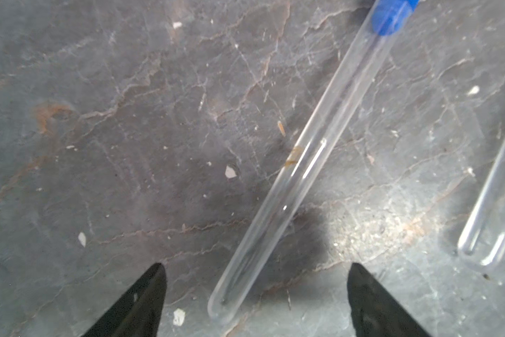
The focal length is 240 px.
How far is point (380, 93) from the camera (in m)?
0.11
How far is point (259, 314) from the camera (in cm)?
11.4
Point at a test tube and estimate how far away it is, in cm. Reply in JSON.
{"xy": [395, 5], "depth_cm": 9.7}
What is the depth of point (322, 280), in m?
0.11
